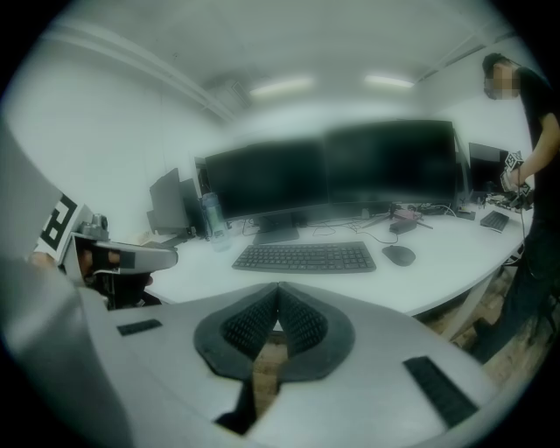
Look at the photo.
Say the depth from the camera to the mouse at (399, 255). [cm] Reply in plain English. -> Depth: 28.0 cm.
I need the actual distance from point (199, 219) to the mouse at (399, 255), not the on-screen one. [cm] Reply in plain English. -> Straight line: 108.6 cm.
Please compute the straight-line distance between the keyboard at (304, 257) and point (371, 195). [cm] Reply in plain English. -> About 44.6 cm, straight-line.
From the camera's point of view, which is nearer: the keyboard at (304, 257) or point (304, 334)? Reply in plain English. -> It looks like point (304, 334) is nearer.
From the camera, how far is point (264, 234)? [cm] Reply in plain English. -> Estimated at 66.7 cm.
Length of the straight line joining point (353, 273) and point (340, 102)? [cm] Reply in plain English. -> I get 353.9 cm.
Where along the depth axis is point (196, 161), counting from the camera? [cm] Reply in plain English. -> It's 214.3 cm away.
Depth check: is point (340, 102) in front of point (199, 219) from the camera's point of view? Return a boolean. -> false
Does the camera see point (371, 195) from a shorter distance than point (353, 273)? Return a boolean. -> false
